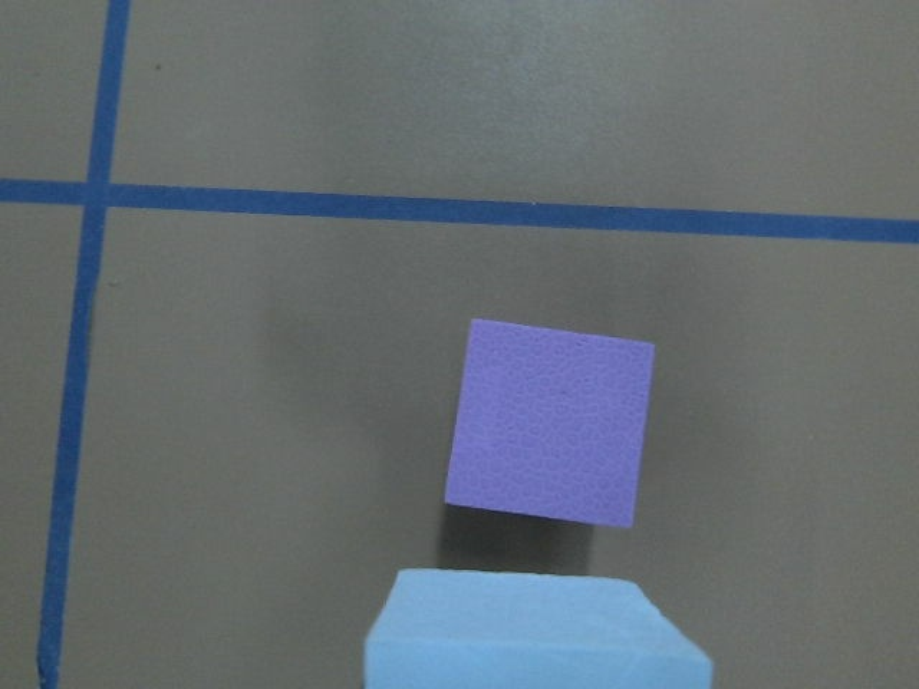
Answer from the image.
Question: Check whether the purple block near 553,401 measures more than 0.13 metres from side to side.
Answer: no

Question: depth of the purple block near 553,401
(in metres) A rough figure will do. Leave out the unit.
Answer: 0.21

